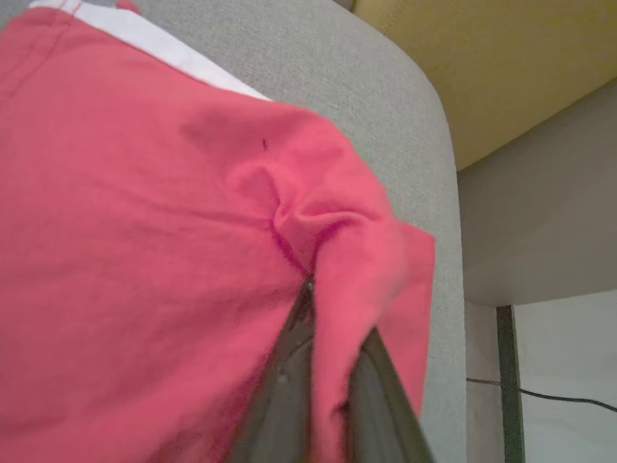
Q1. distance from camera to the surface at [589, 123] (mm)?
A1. about 395 mm

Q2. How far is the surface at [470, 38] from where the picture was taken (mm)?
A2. about 353 mm

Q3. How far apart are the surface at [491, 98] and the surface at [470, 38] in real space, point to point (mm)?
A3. about 92 mm

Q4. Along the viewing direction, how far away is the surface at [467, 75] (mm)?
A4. about 391 mm

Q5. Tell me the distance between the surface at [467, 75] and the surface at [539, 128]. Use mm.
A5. about 165 mm

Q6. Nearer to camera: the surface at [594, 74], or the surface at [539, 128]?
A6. the surface at [594, 74]

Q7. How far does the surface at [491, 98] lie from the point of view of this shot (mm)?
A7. about 412 mm

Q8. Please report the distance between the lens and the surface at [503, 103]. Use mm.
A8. about 414 mm

